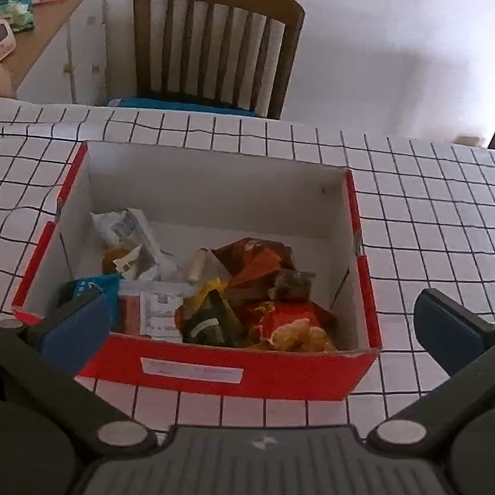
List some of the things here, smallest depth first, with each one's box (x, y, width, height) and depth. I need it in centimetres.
1. snack bag: [256, 301, 80, 51], 36.5 cm
2. snack bag: [175, 279, 71, 68], 36.9 cm
3. snack bag: [92, 209, 84, 72], 43.5 cm
4. snack bag: [212, 237, 82, 39], 44.5 cm
5. red and white box: [12, 142, 369, 258], 49.2 cm

